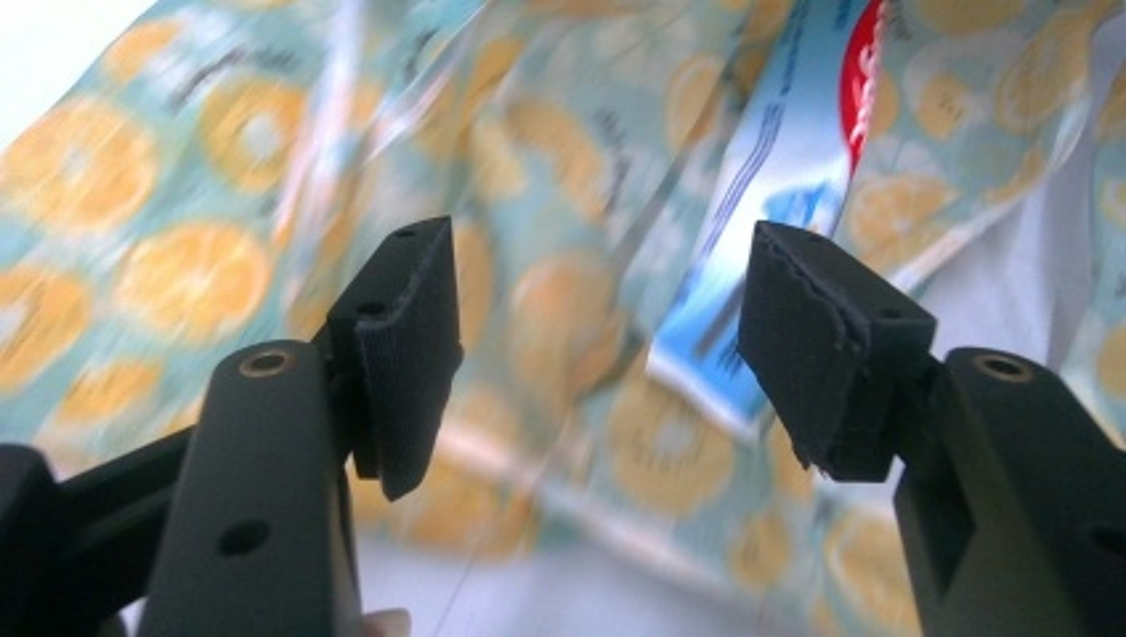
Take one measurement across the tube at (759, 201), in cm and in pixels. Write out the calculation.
True span: about 4.5 cm
Edges: (717, 185), (831, 228)
Span in the image = sqrt((831 - 717)^2 + (228 - 185)^2) = 122 px
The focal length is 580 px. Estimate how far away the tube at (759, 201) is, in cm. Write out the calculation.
Distance = focal length * true span / span in the image = 580 * 4.5 / 122 = 21.4 cm
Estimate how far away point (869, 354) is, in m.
0.078
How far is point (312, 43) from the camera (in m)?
0.231
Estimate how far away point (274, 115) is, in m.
0.224
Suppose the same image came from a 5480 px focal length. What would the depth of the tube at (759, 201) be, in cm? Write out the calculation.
Distance = focal length * true span / span in the image = 5480 * 4.5 / 122 = 202.1 cm
